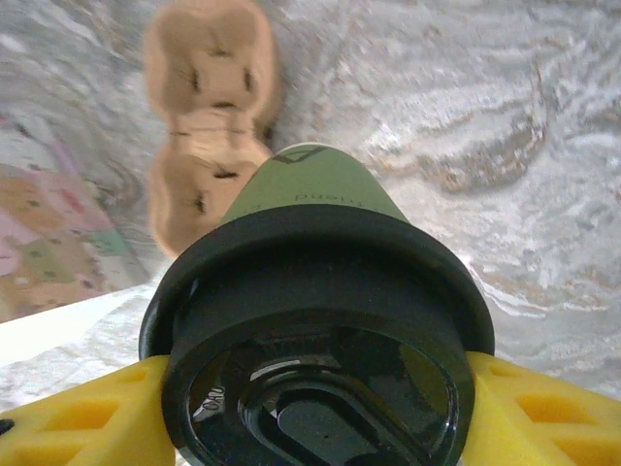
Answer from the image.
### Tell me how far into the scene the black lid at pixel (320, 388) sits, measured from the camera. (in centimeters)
7.8 cm

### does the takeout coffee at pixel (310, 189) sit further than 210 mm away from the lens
no

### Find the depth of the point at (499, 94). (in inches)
13.7 in

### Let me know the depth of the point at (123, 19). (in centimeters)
38.7 cm

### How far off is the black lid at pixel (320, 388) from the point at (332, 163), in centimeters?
7.9 cm

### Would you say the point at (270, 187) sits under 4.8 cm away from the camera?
no

